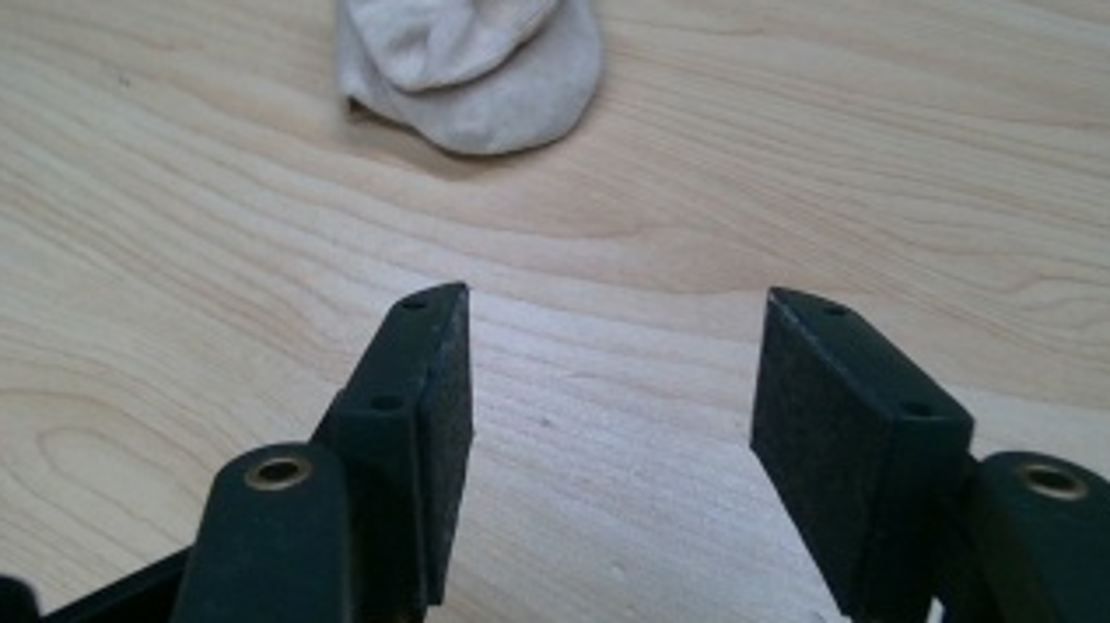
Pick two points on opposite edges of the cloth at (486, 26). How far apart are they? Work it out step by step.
Physical span ≈ 8.1 cm
Edges: (339, 34), (594, 21)
Apparent span = √((594 - 339)² + (34 - 21)²) = 255 px
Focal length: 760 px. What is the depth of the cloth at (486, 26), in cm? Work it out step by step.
Distance = focal length · physical span / apparent span = 760 · 8.1 / 255 = 24.1 cm
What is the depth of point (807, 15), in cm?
26.6
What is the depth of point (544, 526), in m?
0.17
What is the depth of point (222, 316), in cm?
20.1
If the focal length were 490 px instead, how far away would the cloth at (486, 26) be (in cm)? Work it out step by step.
Distance = focal length · physical span / apparent span = 490 · 8.1 / 255 = 15.6 cm
